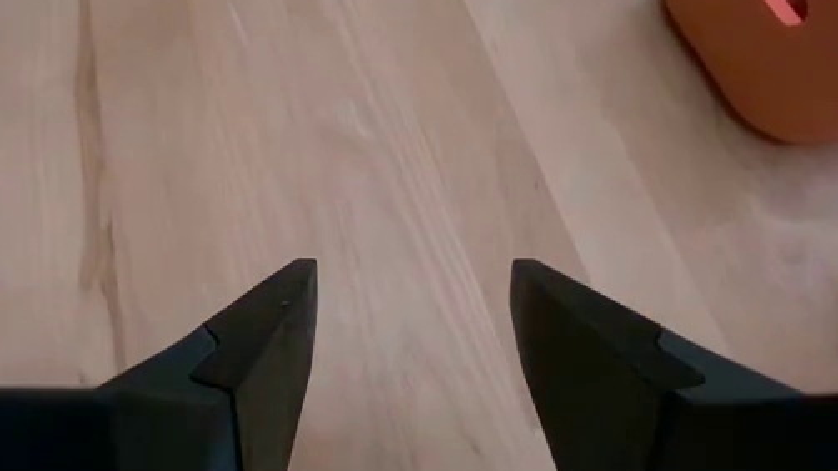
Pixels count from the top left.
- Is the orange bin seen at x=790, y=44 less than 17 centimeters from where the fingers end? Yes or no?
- No.
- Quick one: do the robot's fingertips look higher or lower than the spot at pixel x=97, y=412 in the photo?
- Higher.
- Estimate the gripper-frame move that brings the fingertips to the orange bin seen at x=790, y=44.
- Right: 17.3 centimeters, up: 3.2 centimeters, forward: 14.1 centimeters.
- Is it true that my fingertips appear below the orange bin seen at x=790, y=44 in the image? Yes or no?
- Yes.
